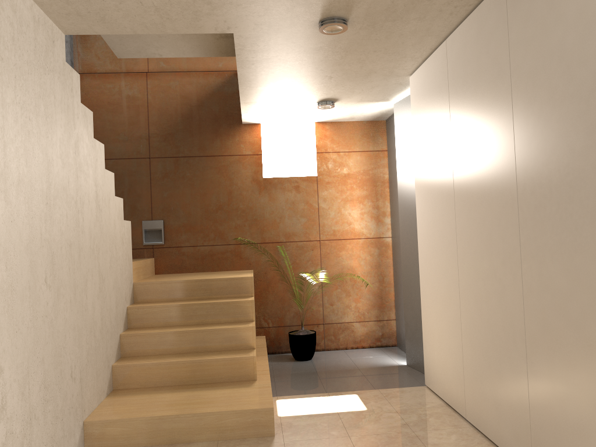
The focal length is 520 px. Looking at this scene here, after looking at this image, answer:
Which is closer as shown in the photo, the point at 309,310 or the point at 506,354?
the point at 506,354

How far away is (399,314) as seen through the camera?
5.56 m

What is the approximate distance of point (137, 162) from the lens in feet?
18.2

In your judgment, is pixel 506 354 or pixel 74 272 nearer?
pixel 506 354

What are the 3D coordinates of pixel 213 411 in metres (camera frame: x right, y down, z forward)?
(-0.52, 1.16, 3.19)

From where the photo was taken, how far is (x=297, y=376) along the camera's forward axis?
15.3 feet

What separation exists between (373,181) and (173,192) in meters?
2.19

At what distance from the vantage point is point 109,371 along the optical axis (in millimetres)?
3707

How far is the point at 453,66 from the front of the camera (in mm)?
3288

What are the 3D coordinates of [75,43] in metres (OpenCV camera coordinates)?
(-2.43, -1.96, 5.63)

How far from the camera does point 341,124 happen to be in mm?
5750

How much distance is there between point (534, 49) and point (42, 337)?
273cm

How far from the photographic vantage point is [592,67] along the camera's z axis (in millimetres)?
1962

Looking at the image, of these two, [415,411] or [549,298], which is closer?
[549,298]

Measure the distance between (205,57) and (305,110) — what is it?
143 cm

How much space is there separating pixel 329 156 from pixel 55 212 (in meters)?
3.43

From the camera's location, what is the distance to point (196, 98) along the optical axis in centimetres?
562

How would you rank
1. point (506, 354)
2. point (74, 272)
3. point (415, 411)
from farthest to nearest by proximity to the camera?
point (415, 411), point (74, 272), point (506, 354)

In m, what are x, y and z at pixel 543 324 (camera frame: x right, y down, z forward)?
(1.13, 0.46, 2.37)

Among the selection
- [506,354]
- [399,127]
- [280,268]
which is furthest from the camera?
[280,268]

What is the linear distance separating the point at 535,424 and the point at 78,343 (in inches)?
100

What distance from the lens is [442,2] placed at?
2873 mm

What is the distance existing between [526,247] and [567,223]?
0.36 m
